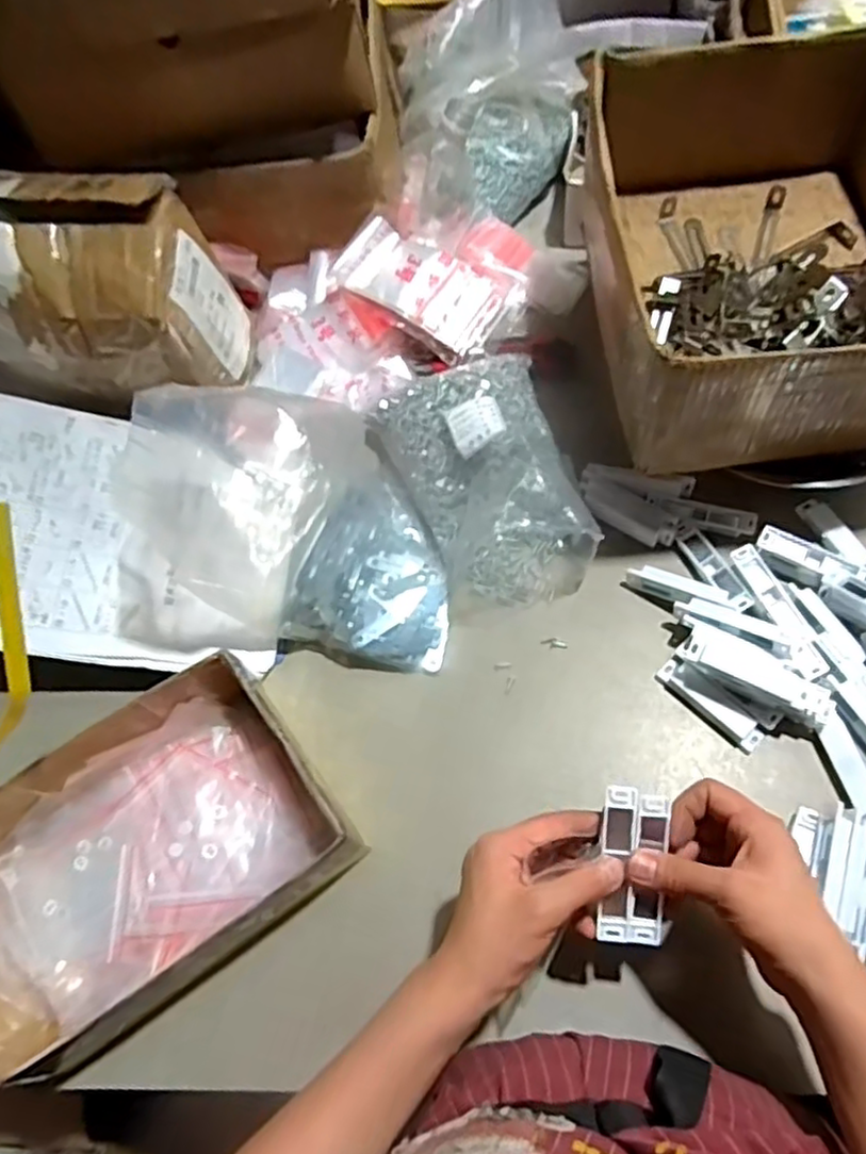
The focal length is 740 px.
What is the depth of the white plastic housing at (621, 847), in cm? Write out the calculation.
Opposite edges: (622, 786), (607, 945)
Actual size ≈ 9.7 cm
Apparent size = √((622 − 607)² + (945 − 786)²) = 160 px
Depth = focal length × actual size ÷ apparent size = 740 × 9.7 ÷ 160 = 44.9 cm
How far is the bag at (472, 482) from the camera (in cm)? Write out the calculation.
Opposite edges: (448, 368), (547, 601)
Actual size ≈ 21.4 cm
Apparent size = √((547 − 448)² + (601 − 368)²) = 253 px
Depth = focal length × actual size ÷ apparent size = 740 × 21.4 ÷ 253 = 62.6 cm
